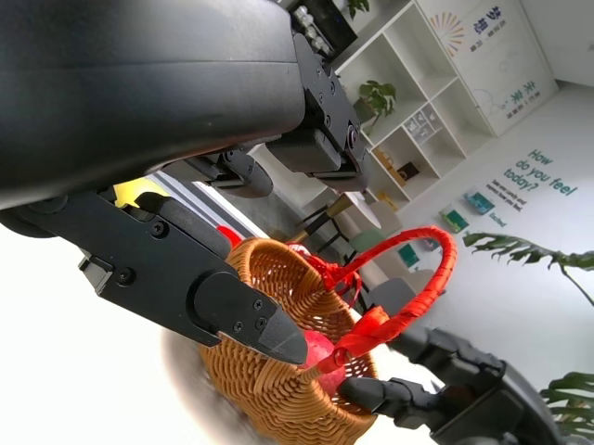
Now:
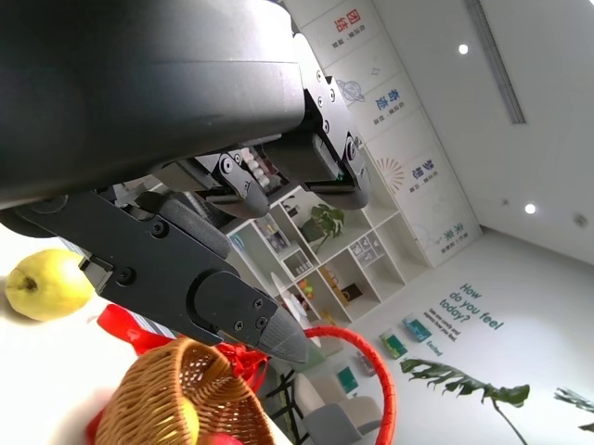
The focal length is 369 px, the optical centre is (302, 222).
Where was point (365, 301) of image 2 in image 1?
[422, 179]
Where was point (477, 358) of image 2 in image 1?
[544, 225]
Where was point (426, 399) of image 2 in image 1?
[488, 267]
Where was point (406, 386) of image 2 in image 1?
[468, 258]
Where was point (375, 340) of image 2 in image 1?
[435, 217]
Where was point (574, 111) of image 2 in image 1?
out of view
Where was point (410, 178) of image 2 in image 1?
[471, 34]
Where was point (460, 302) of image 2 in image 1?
[528, 170]
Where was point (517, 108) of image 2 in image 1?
out of view
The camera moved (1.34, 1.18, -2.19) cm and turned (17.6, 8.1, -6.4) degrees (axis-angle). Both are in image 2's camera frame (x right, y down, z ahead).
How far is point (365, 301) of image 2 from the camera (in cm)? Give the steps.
Match in image 1: (422, 179)
Lens distortion: small
Corrected for the turn = (422, 179) rotated by (-17.6, -8.1, 6.4) degrees = (365, 304)
Shift in y = 304 − 301 = 3 px, too small to triangulate
Estimated depth ≈ 425.2 cm
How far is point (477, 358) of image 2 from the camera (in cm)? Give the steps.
Match in image 1: (544, 225)
Lens distortion: small
Corrected for the turn = (544, 225) rotated by (-17.6, -8.1, 6.4) degrees = (479, 362)
Shift in y = 362 − 358 = 4 px, too small to triangulate
Estimated depth ≈ 290.7 cm
